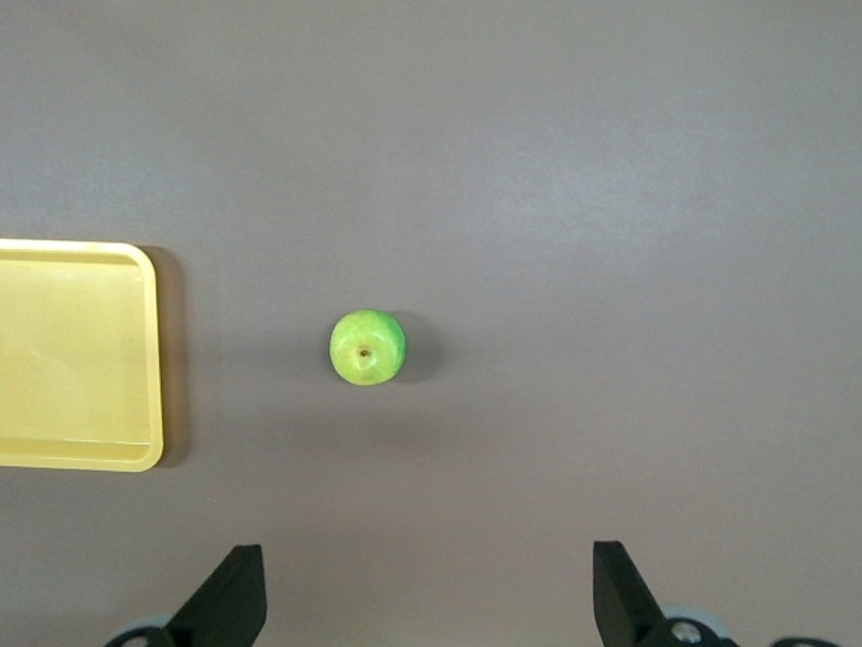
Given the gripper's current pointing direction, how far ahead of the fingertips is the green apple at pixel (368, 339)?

41.9cm.

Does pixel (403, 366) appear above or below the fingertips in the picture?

Above.

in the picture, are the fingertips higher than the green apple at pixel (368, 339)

No.

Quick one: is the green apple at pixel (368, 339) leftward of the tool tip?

Yes.

